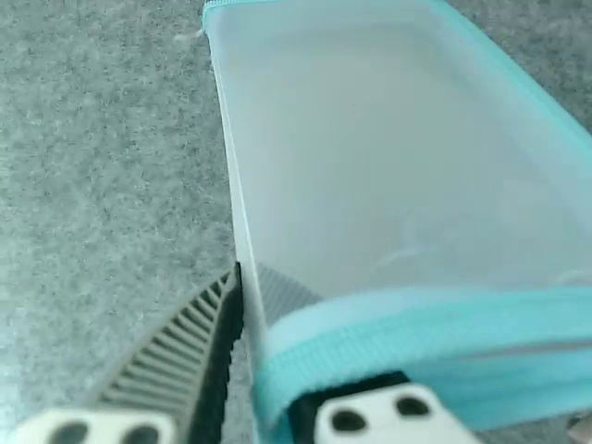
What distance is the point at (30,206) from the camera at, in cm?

20.0 cm

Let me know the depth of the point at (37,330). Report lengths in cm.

19.6 cm

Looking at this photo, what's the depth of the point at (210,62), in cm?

20.1 cm

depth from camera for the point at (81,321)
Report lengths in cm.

19.6 cm

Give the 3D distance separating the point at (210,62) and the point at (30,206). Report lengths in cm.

11.0 cm

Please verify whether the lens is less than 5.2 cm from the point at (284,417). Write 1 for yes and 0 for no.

0

